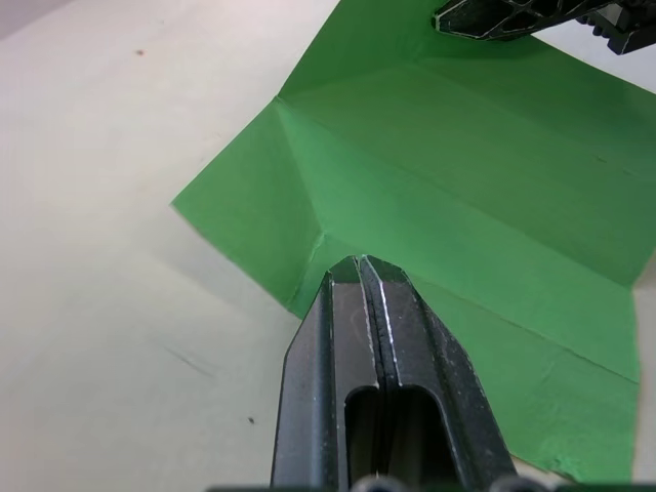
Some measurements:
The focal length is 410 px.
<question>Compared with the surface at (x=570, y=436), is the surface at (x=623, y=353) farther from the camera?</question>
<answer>yes</answer>
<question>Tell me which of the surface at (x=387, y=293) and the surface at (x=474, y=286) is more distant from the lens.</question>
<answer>In this photo, of the surface at (x=387, y=293) and the surface at (x=474, y=286), the more distant one is the surface at (x=474, y=286).</answer>
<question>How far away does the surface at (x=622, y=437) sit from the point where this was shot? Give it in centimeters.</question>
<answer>The surface at (x=622, y=437) appears at a camera distance of 10.1cm.</answer>
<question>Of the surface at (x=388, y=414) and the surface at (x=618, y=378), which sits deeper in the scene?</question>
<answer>Of the pair the surface at (x=388, y=414) and the surface at (x=618, y=378), the one farther out is the surface at (x=618, y=378).</answer>
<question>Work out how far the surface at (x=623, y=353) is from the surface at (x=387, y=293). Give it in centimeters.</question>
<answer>A straight line from the surface at (x=623, y=353) to the surface at (x=387, y=293) would be 9.2cm long.</answer>
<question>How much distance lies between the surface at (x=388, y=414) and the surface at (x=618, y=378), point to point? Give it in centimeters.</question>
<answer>A straight line from the surface at (x=388, y=414) to the surface at (x=618, y=378) would be 9.1cm long.</answer>
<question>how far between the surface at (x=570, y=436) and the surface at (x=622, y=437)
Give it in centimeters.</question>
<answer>Going straight from the surface at (x=570, y=436) to the surface at (x=622, y=437) covers 1.9cm.</answer>
